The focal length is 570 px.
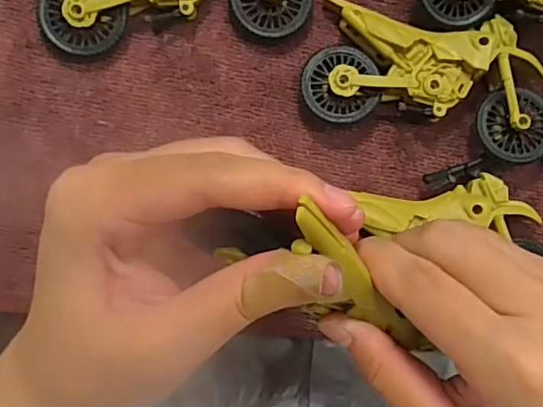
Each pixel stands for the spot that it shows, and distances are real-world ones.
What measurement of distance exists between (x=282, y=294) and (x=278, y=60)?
0.472 feet

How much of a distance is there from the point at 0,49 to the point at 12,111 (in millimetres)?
28

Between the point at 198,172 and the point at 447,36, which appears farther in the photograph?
the point at 447,36

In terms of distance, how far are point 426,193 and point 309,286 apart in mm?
133

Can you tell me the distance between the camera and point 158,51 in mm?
269

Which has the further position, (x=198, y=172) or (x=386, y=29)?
(x=386, y=29)

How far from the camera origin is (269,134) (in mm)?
270

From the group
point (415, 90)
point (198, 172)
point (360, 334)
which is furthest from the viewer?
point (415, 90)

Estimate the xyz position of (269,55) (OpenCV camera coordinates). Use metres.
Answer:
(0.000, -0.070, 0.269)

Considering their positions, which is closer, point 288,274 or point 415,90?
point 288,274

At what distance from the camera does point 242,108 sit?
0.884 feet

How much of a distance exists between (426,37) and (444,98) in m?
0.030

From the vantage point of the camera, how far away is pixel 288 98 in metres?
0.270

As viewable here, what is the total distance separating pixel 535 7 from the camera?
24.4cm

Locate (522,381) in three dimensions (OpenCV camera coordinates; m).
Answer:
(0.069, 0.049, 0.149)

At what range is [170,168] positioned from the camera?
15.8cm

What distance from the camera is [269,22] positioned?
261 millimetres

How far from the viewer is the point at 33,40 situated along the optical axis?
0.267 metres

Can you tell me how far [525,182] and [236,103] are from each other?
146 millimetres

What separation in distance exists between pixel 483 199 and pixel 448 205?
0.63 inches

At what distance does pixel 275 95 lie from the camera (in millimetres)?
269

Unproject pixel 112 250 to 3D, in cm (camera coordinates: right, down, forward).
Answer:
(-4.5, 1.4, 16.9)

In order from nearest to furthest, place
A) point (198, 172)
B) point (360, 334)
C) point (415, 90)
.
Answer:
point (198, 172)
point (360, 334)
point (415, 90)
